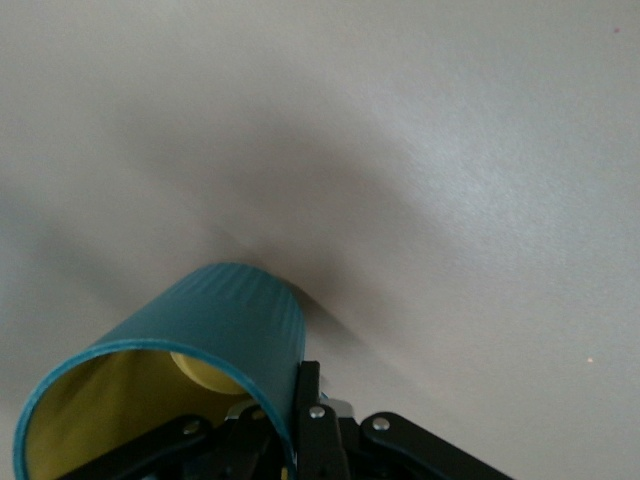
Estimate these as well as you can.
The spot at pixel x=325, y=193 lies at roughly 18.9 centimeters from the camera.
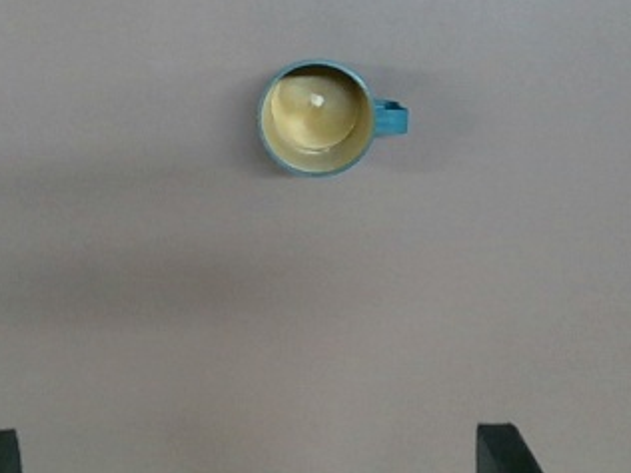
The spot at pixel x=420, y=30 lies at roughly 60.5 centimeters from the camera.
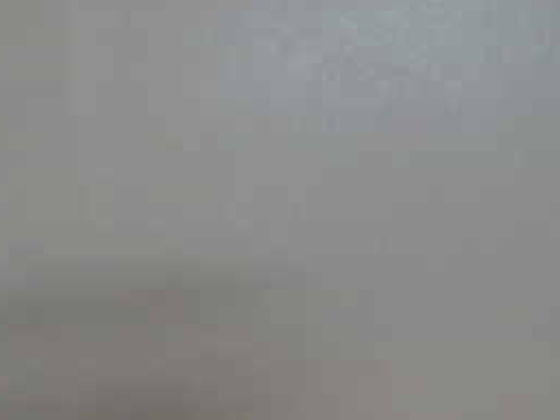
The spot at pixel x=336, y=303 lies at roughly 63.6 centimeters from the camera.
